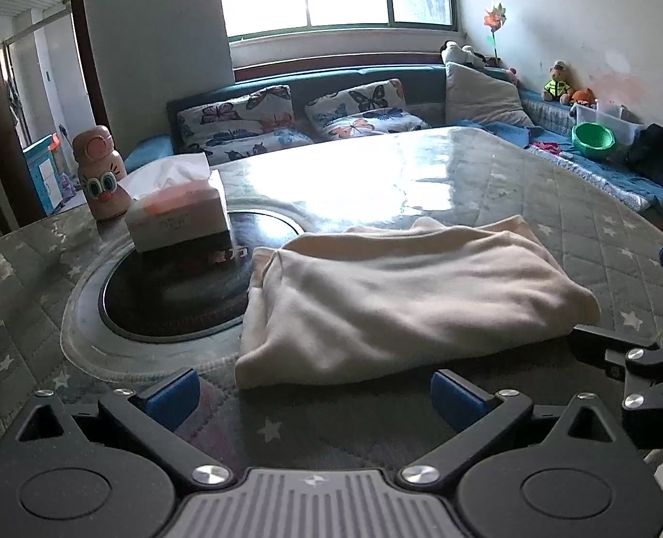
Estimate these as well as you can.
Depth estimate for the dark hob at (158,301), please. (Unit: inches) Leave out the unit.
12.7
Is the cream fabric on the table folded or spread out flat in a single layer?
The cream fabric is folded.
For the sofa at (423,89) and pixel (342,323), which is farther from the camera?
sofa at (423,89)
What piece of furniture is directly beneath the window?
A blue sofa is beneath the window.
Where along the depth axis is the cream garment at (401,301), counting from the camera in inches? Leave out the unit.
9.9
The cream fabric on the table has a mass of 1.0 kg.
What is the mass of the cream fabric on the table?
1.0 kg
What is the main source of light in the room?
Daylight from the window
